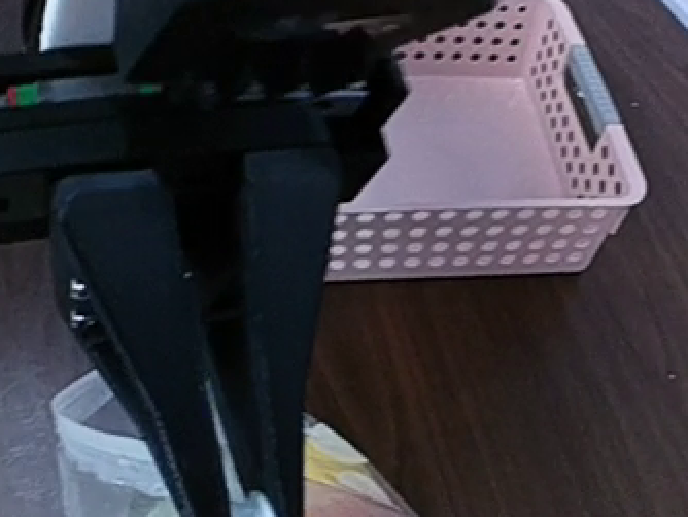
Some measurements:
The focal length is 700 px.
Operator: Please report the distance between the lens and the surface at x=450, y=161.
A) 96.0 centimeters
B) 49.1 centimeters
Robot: B
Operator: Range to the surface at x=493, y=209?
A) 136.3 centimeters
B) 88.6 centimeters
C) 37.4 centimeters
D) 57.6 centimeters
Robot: C
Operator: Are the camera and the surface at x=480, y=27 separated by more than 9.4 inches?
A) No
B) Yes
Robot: B
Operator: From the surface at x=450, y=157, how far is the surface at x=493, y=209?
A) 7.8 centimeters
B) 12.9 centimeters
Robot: B
